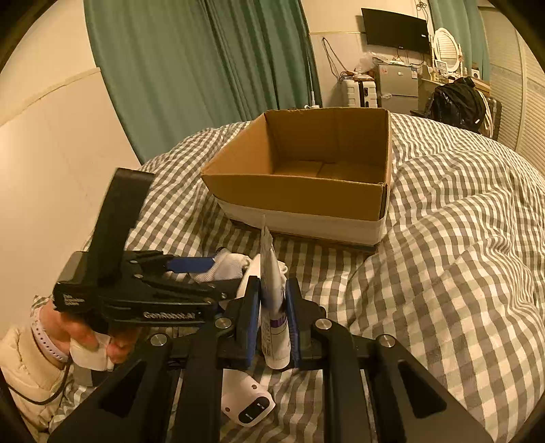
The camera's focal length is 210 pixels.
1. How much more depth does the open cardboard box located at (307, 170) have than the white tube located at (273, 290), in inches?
10.4 in.
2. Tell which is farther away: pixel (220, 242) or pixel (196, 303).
Pixel (220, 242).
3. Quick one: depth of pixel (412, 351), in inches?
3.6 in.
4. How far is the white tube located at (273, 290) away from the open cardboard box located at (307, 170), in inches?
11.9 in.
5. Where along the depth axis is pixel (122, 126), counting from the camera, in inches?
26.8 in.
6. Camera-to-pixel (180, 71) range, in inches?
41.7 in.
